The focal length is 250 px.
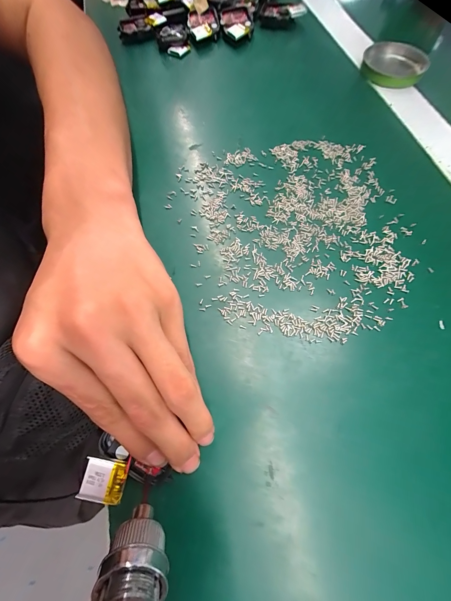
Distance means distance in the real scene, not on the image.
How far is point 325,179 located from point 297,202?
37 mm

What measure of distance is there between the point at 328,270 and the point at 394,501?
1.725 ft

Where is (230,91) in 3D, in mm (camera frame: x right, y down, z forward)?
(7, -301, 362)

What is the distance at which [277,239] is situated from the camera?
195mm

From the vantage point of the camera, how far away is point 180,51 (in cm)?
29.6

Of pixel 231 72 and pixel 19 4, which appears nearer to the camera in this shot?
pixel 19 4

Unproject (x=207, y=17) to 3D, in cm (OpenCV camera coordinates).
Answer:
(-2.2, -34.5, 30.7)

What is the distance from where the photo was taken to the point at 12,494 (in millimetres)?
245

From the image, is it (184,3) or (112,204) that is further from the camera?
(184,3)

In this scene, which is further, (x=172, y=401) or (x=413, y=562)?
(x=413, y=562)

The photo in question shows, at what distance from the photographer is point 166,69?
1.044 ft

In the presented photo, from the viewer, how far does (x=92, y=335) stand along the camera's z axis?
10.0cm

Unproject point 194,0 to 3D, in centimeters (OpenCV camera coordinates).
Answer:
(-3.8, -36.3, 30.4)

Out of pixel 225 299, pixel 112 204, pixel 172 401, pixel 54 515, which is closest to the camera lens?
pixel 172 401

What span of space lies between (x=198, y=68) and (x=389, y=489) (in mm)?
780

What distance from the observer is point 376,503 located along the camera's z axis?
0.466 metres

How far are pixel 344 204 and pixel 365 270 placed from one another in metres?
0.061

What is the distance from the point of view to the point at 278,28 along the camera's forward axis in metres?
0.320

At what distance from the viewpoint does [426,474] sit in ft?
1.452

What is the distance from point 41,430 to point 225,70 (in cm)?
46.5

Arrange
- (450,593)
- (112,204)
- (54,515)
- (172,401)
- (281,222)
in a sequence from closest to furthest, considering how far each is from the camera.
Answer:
(172,401), (112,204), (281,222), (54,515), (450,593)

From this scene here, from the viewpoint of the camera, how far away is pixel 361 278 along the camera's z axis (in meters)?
0.179

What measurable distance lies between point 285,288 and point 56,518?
0.356 metres
